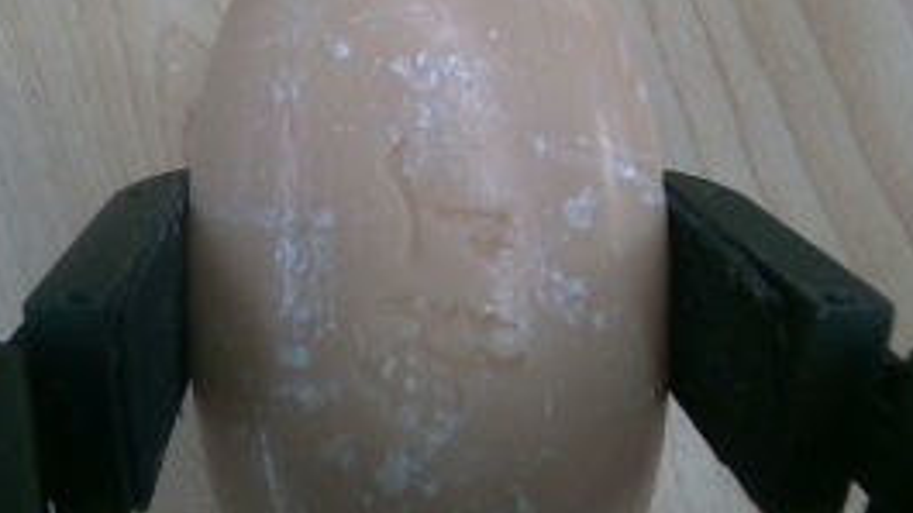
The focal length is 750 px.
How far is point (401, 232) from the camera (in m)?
0.069
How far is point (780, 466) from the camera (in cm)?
6.8
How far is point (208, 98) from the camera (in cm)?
7.9
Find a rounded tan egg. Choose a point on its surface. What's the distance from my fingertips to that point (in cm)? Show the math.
Where the fingertips would meet: pixel (419, 229), depth ≈ 11.2 cm
Rounded tan egg: pixel (428, 211), depth ≈ 6.9 cm
Forward = object depth - fingertip depth = 6.9 - 11.2 = -4.3 cm
Right of the fingertips ≈ -0.3 cm
Down from the fingertips ≈ -0.4 cm
Total distance = sqrt(forward^2 + right^2 + down^2) = sqrt((-4.3)^2 + (-0.3)^2 + (-0.4)^2) = 4.3 cm
